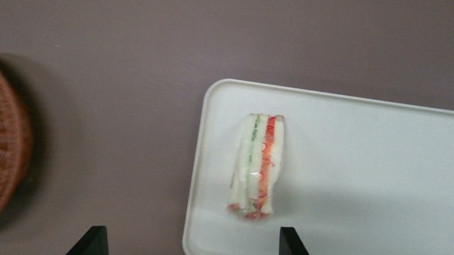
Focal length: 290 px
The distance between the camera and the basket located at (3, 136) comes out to 440 mm.
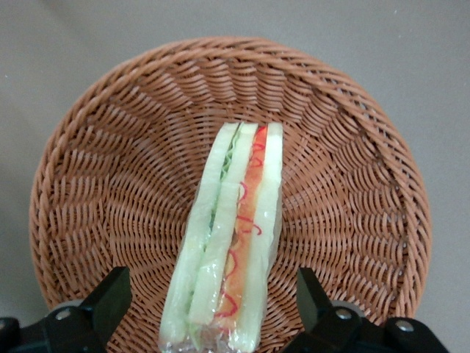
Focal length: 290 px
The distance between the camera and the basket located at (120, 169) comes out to 250 mm.
